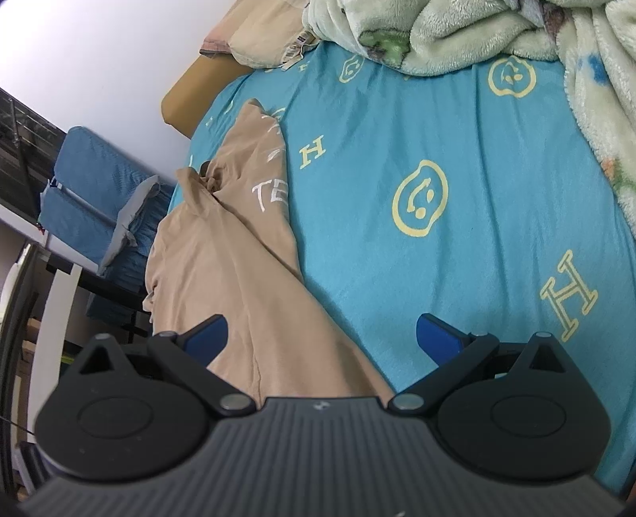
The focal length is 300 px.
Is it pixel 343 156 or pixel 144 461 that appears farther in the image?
pixel 343 156

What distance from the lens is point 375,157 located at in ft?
1.073

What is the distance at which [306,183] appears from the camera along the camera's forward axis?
0.368 meters

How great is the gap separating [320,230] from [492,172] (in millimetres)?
185

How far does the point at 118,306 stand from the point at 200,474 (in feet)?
5.519

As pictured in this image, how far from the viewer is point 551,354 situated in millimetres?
66

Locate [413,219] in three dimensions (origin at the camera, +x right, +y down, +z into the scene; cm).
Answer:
(8.3, -2.5, 26.2)

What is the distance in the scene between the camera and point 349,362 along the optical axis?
227 mm

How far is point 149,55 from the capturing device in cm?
83.4

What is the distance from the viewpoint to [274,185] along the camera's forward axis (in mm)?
384

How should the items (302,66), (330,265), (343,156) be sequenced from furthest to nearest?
(302,66) > (343,156) > (330,265)

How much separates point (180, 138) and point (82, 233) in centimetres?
85.0

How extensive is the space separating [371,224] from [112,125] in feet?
4.428

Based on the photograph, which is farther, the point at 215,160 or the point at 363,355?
the point at 215,160

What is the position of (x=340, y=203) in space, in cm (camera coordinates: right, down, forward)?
(1.9, -4.7, 32.0)

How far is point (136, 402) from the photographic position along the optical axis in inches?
1.96

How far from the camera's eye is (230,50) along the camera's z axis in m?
0.743

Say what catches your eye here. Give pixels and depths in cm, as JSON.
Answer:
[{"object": "sheet", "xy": [437, 158], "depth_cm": 27.2}, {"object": "blue chair", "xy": [92, 198], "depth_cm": 118.0}]
